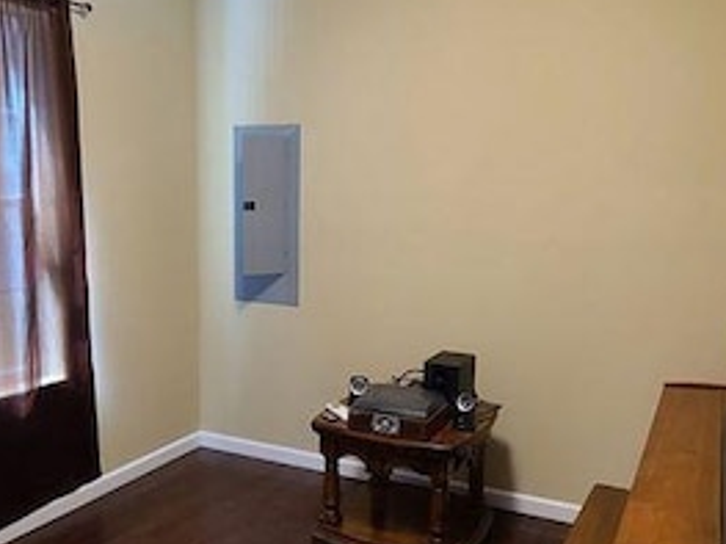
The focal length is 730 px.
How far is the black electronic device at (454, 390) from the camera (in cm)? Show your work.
Endpoints: (459, 350), (459, 428)
Physical span ≈ 32.2 cm
Span in pixels = 428 − 350 = 78 px
Depth = focal length × physical span ÷ span in pixels = 730 × 32.2 ÷ 78 = 301.4 cm
